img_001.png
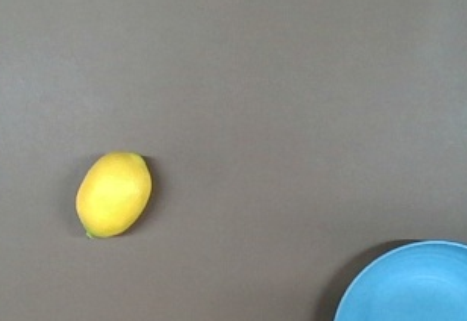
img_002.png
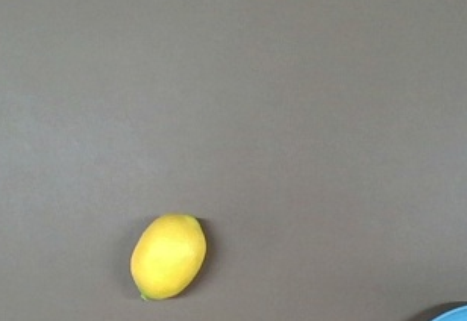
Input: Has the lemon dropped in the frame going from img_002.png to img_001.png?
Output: No
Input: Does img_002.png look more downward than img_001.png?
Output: No
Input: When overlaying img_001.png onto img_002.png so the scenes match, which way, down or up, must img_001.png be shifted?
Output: Down
